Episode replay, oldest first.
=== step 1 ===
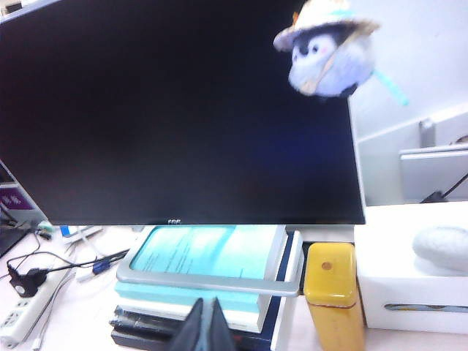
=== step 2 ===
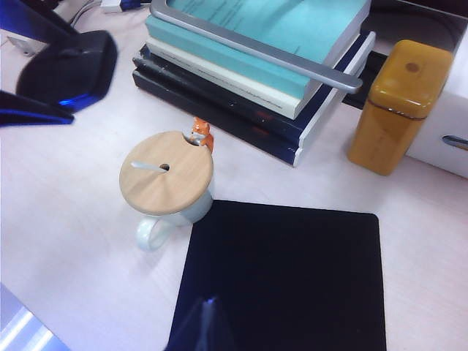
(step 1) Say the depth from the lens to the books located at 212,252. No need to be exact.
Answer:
Approximately 22 inches.
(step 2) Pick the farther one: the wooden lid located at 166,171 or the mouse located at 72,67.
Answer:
The wooden lid is deeper.
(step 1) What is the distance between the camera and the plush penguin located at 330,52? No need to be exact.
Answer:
Approximately 9 inches.
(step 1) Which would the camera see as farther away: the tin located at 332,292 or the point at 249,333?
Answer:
The more distant is the point at 249,333.
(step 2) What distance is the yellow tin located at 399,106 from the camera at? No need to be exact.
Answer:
13 inches from the camera.
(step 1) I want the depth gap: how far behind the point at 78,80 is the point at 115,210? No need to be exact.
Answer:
The point at 115,210 is 6 inches farther back.
